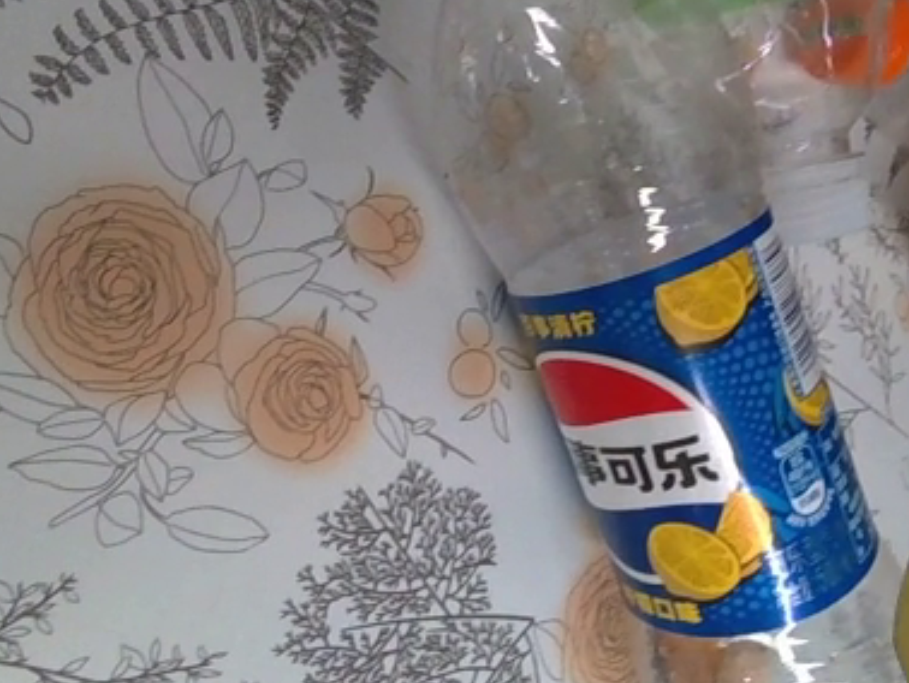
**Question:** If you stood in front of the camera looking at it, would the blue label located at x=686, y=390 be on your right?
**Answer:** no

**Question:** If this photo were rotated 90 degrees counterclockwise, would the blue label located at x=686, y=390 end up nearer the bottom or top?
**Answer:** top

